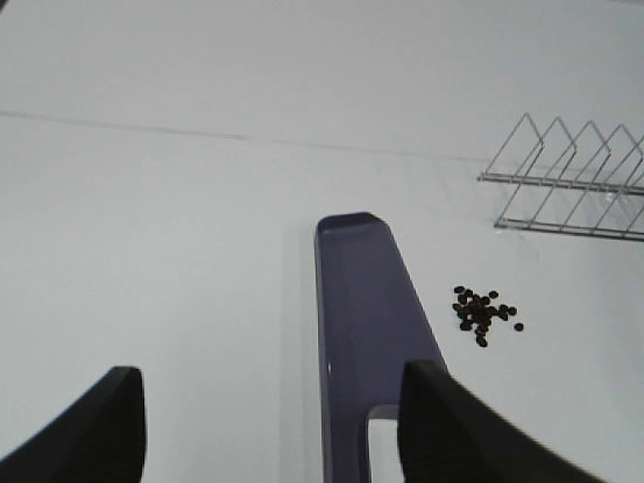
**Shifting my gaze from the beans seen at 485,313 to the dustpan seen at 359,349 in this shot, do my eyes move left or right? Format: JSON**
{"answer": "left"}

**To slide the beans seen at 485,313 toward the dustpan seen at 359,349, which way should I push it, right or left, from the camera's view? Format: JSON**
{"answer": "left"}

